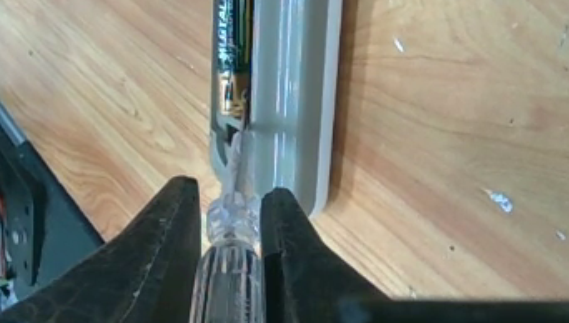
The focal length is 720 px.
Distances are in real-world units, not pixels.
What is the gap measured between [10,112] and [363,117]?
0.343 m

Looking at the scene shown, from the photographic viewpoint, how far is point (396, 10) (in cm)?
18.0

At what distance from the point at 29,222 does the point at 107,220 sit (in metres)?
0.101

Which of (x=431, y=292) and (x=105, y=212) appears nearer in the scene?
(x=431, y=292)

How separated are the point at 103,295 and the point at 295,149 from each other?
0.116m

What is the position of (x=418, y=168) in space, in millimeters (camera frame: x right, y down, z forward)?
(34, 2, 183)

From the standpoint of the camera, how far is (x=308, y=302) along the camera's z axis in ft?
0.278

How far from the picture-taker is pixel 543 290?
0.521 ft

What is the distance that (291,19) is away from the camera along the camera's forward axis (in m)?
0.188

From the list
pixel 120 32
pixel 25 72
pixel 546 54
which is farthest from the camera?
pixel 25 72

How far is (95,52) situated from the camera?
341 millimetres

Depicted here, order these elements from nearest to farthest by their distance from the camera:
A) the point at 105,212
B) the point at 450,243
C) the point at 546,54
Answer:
the point at 546,54, the point at 450,243, the point at 105,212

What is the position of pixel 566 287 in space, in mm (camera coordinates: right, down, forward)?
(59, 26, 154)

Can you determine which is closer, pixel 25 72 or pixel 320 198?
pixel 320 198

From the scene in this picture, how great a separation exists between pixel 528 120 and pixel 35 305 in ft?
0.364

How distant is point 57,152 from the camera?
0.406 metres

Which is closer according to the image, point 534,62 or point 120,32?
point 534,62

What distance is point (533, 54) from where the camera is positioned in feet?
0.496

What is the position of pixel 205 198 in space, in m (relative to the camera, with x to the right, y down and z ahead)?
(-0.030, 0.014, 0.273)

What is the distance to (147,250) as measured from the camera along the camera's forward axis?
4.03 inches

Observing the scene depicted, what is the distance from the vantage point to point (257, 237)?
131 millimetres

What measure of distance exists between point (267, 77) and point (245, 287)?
92 mm
